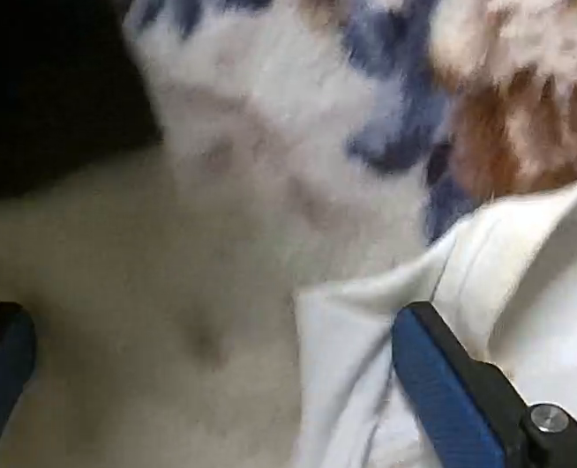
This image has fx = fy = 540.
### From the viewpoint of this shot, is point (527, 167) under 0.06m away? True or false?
False.

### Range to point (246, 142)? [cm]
That's 10cm.

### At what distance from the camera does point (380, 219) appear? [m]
The depth is 0.10m.

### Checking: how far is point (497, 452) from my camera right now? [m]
Its depth is about 0.08m.

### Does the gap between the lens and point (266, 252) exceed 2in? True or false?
True.

